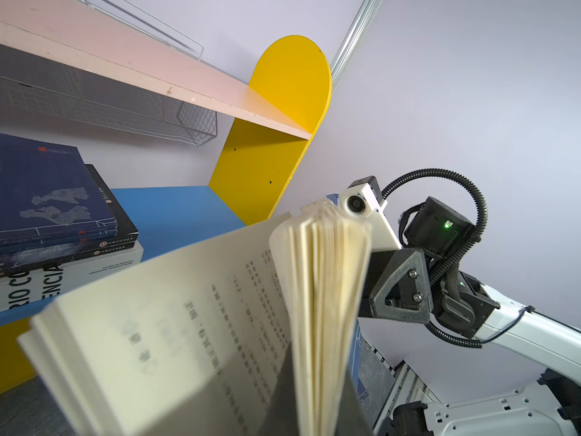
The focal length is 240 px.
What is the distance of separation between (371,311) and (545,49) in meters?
0.775

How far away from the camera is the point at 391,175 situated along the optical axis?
29.45 inches

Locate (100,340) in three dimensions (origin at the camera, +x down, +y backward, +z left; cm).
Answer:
(3.3, -7.5, 5.4)

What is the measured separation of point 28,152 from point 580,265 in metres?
1.007

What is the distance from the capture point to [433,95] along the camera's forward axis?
0.668 m

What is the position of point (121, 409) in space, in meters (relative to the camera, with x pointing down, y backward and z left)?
(0.051, -0.074, 0.048)

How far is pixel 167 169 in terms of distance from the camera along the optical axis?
70.1 centimetres

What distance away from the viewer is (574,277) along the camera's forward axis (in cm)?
51.9

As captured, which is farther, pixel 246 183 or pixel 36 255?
pixel 246 183

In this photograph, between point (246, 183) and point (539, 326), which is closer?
point (539, 326)

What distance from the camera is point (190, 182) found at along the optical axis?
0.777 meters

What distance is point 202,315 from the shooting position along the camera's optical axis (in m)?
0.093

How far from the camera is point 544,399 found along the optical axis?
0.334 m

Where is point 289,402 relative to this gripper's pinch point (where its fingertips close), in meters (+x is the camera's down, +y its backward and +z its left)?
(-0.006, 0.032, 0.007)

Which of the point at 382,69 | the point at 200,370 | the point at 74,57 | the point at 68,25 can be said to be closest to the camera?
the point at 200,370

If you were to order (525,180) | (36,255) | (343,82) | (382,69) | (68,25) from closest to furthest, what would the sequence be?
(68,25)
(36,255)
(525,180)
(382,69)
(343,82)

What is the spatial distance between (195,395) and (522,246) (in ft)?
2.574

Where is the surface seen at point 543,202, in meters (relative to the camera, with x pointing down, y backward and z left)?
(-0.034, -0.544, -0.613)

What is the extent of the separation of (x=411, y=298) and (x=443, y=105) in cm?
65.7

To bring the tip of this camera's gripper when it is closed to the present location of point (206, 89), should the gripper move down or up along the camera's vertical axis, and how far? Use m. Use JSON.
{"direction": "up", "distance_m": 0.201}

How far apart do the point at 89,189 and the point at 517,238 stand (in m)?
0.868

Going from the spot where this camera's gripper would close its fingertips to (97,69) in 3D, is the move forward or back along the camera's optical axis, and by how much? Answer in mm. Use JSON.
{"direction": "forward", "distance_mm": 113}

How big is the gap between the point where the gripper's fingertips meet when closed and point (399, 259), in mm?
146

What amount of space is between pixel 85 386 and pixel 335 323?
0.233 ft

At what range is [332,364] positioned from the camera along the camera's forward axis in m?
0.063

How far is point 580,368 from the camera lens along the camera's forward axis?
0.289m

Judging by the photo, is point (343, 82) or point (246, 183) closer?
point (246, 183)
